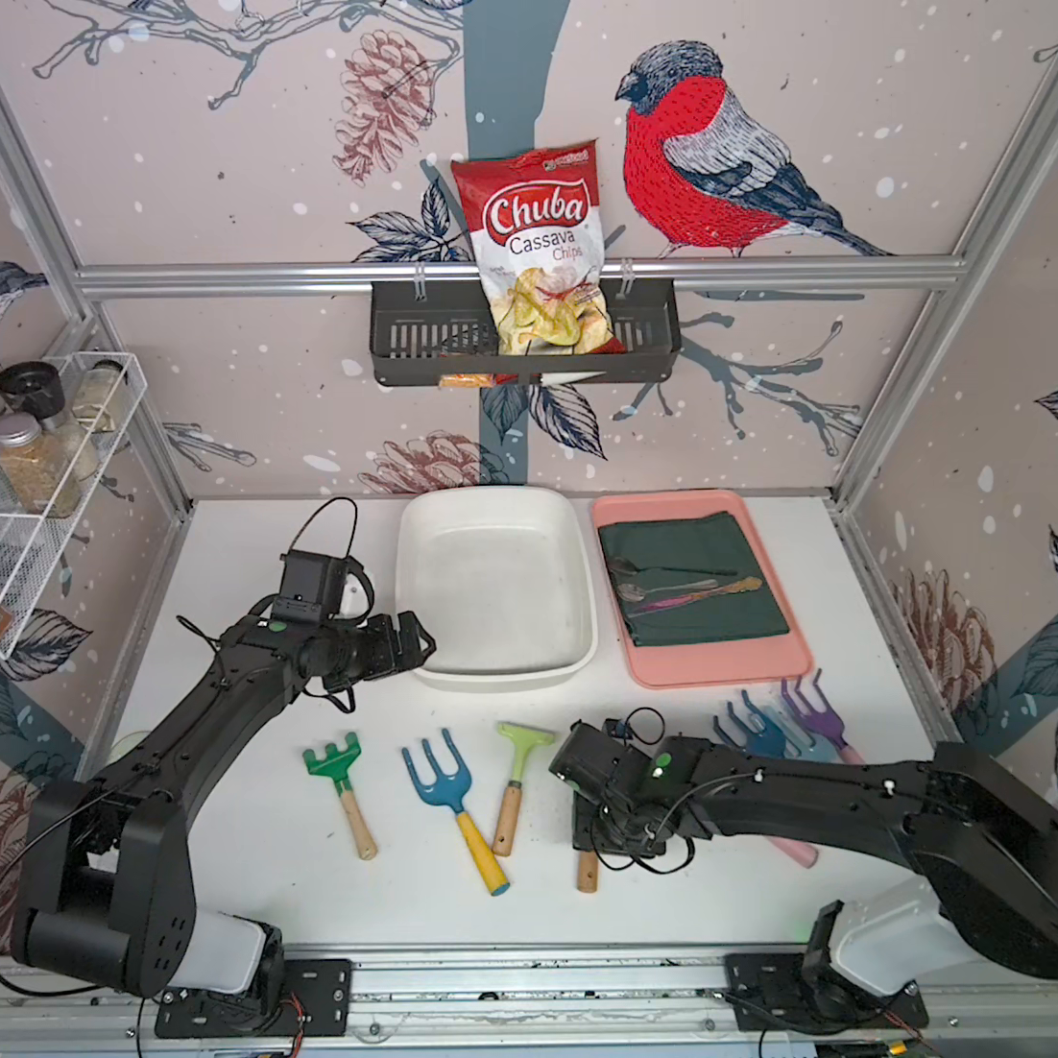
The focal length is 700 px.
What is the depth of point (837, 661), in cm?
102.0
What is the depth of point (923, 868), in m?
0.438
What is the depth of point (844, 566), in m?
1.139
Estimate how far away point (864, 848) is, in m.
0.494
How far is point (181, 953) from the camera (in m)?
0.467
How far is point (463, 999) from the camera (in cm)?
75.9
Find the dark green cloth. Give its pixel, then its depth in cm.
(717, 542), 115.3 cm
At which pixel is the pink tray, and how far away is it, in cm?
(742, 660), 101.4 cm
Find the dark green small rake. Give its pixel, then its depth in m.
(336, 764), 0.920 m
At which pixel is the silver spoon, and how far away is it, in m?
(630, 592), 1.069 m
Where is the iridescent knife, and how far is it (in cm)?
(750, 582), 110.0 cm
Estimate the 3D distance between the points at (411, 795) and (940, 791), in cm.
59.8
